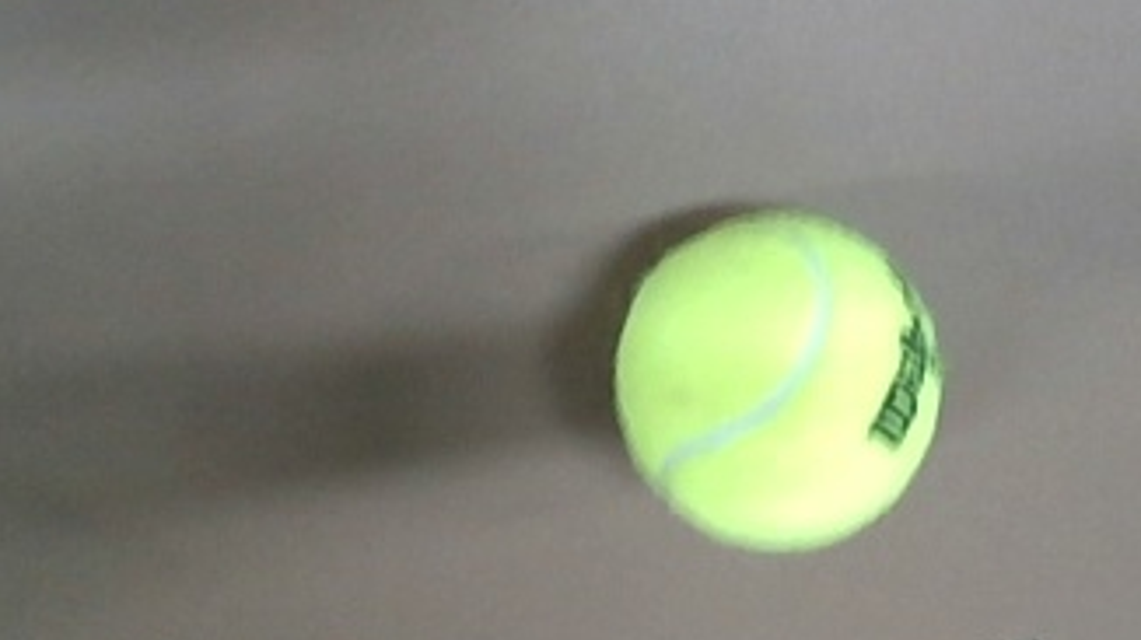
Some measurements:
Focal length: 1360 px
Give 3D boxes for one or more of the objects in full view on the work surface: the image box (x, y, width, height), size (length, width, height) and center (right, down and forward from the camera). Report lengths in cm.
yellow tennis ball: [616, 213, 326, 340], [6.3, 6.0, 6.0], [4.0, 0.8, 28.6] cm

